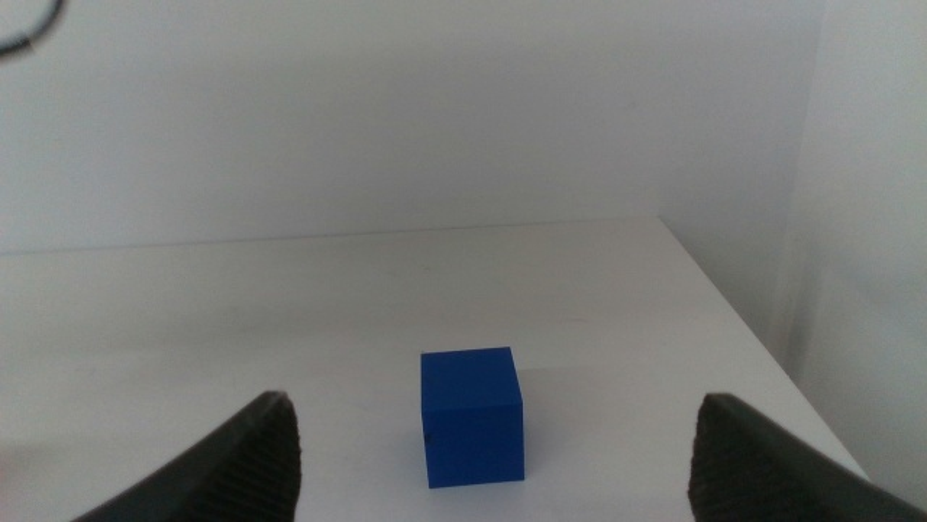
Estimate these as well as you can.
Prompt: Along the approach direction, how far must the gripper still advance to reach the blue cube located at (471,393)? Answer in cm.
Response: 18.1 cm

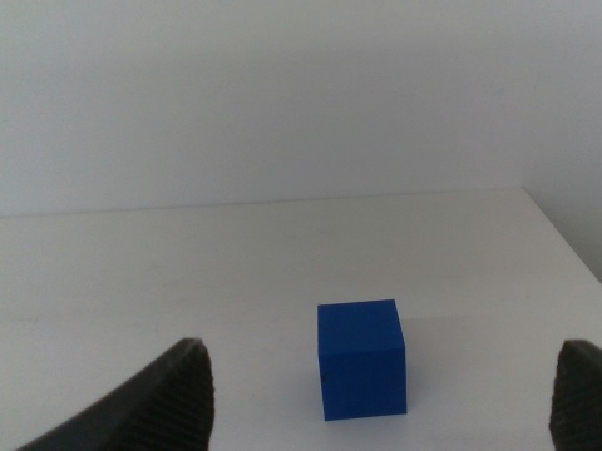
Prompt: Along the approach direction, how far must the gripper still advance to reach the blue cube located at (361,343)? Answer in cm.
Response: 17.7 cm

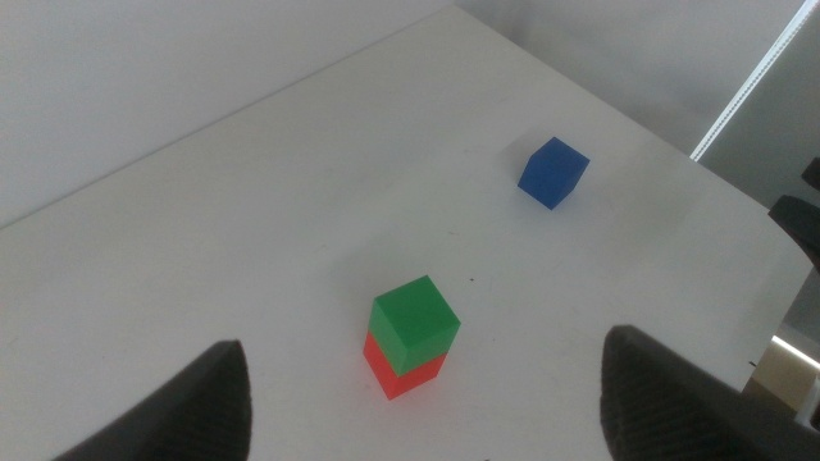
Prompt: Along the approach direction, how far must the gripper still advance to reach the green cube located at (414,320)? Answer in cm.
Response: 26.3 cm

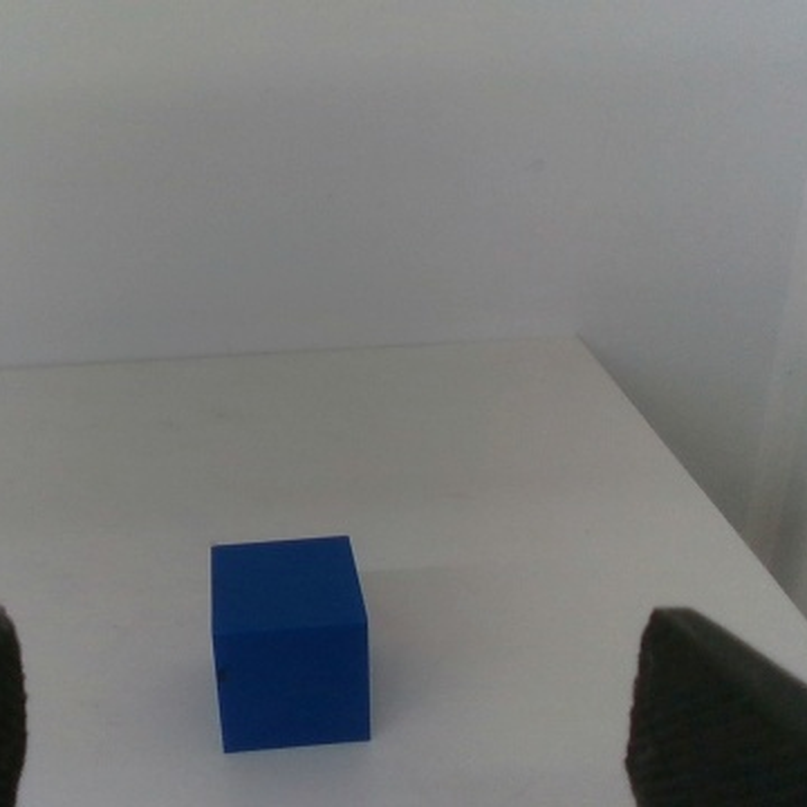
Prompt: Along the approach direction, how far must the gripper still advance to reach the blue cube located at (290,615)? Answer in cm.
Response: 17.7 cm

